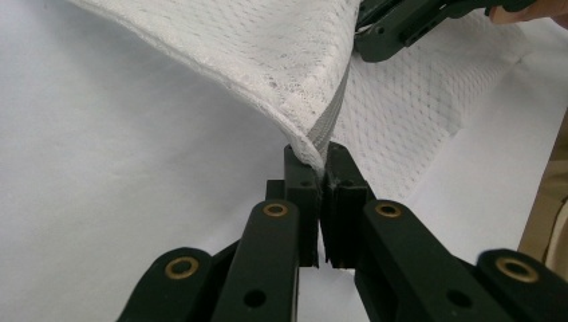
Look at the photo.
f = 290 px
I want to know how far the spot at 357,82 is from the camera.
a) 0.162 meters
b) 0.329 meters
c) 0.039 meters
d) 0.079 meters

a) 0.162 meters

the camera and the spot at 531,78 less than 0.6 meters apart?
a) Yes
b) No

a) Yes

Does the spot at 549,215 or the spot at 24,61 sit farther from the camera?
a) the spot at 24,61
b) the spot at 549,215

b) the spot at 549,215

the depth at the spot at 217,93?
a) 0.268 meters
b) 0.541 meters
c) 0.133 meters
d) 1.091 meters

c) 0.133 meters

